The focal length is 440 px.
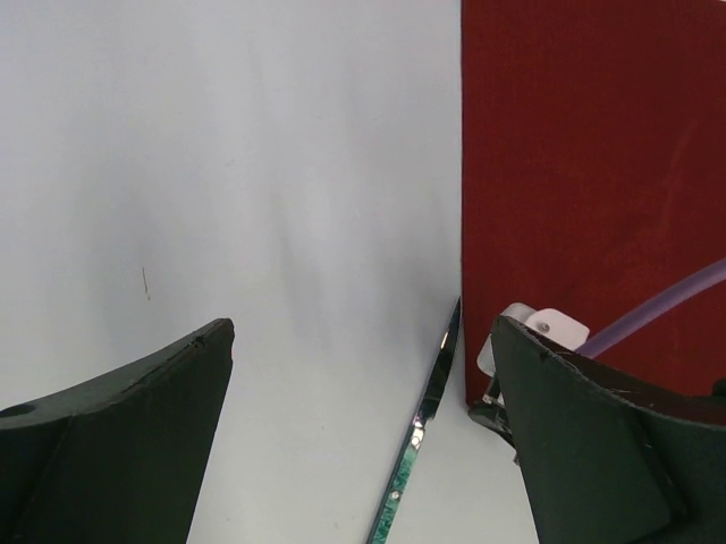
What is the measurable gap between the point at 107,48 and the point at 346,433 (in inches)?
14.26

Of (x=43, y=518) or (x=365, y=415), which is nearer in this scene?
(x=43, y=518)

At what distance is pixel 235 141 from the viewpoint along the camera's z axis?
36.5 cm

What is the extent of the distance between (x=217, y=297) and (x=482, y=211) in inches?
9.92

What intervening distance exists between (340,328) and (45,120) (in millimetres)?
274

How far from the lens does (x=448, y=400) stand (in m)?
0.395

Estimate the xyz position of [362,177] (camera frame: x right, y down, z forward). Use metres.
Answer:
(-0.004, -0.087, 0.392)

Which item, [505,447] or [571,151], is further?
[571,151]

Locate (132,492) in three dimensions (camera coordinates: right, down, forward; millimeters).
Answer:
(-45, 42, 85)

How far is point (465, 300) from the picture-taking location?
0.409m

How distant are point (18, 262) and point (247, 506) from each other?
24.6 centimetres

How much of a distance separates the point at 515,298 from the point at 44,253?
0.392 metres

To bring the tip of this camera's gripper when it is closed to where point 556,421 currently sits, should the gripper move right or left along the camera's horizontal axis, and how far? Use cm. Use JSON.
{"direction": "right", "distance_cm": 4.5}

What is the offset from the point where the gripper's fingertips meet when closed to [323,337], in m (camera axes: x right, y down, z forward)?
(-0.034, 0.034, 0.220)

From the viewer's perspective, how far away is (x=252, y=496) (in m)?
0.342

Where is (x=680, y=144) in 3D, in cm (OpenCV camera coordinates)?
(35.6, -14.9, 49.8)

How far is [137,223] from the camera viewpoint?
33.8 cm

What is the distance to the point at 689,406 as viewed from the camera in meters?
0.075

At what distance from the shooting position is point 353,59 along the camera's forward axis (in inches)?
15.77

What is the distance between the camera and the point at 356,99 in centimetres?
39.8

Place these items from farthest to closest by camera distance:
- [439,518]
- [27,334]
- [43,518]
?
[439,518] → [27,334] → [43,518]

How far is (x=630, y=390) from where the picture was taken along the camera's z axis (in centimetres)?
8.5

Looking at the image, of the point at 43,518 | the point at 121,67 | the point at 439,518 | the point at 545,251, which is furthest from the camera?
the point at 545,251

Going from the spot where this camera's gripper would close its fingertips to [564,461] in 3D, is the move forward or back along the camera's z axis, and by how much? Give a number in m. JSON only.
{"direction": "back", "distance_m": 0.053}

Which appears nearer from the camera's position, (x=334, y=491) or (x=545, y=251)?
(x=334, y=491)

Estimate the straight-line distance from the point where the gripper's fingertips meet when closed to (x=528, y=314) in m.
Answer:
0.137

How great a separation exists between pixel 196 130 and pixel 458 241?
24.6 centimetres
